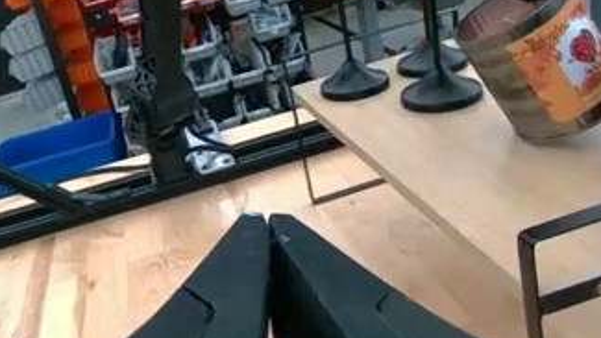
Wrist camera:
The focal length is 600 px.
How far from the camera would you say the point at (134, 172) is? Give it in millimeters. Roughly 858 mm from the viewpoint.
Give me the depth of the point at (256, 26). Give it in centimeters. Estimated at 237.6 cm.
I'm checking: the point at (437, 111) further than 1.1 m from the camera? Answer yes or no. no
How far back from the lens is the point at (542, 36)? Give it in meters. 0.405 m or so.
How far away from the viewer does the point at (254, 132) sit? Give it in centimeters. Somewhere near 92.2 cm.
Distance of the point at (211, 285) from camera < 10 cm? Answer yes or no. yes
